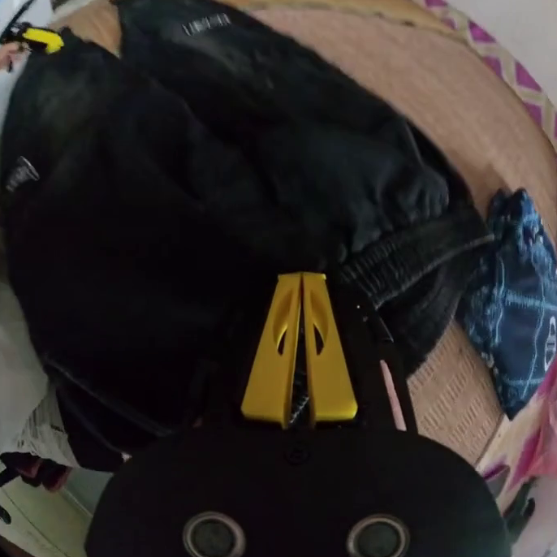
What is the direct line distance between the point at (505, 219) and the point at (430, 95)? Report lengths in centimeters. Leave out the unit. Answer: 36.8
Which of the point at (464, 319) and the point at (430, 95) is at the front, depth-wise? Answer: point at (464, 319)
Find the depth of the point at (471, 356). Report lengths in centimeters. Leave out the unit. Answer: 29.0
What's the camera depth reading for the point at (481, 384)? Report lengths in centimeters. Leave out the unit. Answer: 28.4
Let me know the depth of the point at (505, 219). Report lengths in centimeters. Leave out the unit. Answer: 28.6
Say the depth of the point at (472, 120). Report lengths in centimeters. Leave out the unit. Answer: 41.0
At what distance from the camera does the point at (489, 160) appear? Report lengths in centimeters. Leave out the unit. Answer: 37.9
